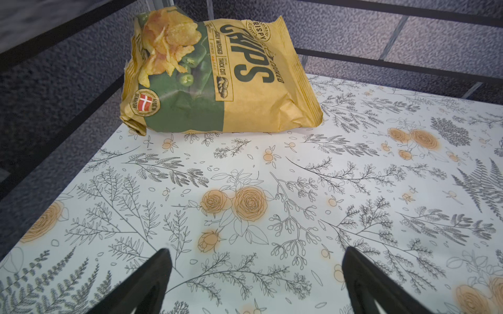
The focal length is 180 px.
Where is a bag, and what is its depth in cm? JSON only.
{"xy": [215, 75], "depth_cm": 20.4}
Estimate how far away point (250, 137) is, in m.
0.255
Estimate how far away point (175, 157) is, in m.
0.228
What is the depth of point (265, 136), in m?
0.257
